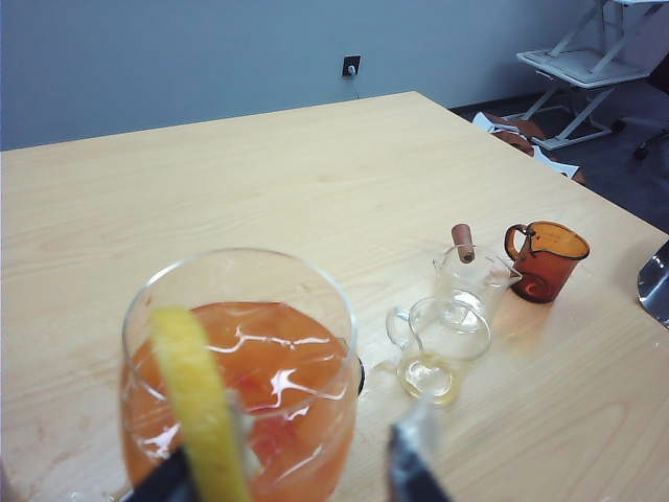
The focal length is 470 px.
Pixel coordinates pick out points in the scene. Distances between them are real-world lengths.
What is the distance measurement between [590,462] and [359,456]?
0.551ft

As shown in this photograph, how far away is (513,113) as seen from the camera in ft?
10.349

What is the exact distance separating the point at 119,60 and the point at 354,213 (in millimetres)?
1361

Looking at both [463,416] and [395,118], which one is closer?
[463,416]

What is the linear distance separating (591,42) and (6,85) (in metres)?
3.129

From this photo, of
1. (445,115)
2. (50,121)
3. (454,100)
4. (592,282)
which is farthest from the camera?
(454,100)

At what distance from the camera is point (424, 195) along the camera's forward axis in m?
0.597

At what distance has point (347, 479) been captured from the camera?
30.5 centimetres

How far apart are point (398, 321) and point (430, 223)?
6.59 inches

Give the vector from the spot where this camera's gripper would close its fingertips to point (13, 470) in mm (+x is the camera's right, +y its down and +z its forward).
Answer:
(-186, 91, 184)

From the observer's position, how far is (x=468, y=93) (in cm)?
287.0

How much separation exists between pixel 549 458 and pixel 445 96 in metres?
2.658

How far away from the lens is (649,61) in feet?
9.707

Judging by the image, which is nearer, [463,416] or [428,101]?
[463,416]

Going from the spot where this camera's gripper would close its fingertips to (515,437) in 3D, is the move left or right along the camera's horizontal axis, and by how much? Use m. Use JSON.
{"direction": "right", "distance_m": 0.135}

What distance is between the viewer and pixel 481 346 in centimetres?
41.2

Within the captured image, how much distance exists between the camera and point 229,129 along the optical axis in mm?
655

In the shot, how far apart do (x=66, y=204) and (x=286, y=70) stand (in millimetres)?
1648

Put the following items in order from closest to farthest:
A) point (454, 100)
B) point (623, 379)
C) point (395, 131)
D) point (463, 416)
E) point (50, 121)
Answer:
1. point (463, 416)
2. point (623, 379)
3. point (395, 131)
4. point (50, 121)
5. point (454, 100)

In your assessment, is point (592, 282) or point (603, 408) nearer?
point (603, 408)

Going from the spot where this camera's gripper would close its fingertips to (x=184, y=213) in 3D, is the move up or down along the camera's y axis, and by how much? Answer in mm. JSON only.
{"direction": "up", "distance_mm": 78}

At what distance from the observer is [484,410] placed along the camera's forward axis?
362mm

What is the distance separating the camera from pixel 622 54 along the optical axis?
9.626 ft

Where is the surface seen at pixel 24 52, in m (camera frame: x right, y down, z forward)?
(-0.910, -0.569, 1.352)

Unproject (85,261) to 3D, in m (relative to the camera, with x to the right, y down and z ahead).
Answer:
(-0.227, 0.009, 0.420)

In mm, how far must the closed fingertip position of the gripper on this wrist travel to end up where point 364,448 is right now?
249

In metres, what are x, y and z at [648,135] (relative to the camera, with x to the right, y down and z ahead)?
(2.073, -0.794, 3.237)
